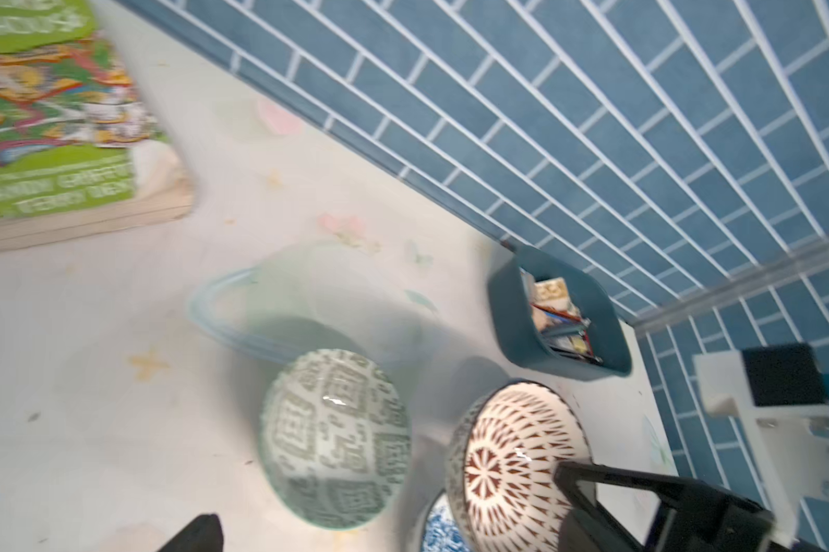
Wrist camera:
Width-wise, the patterned outer bowl at column 335, row 426 comes in at 10.8 cm.
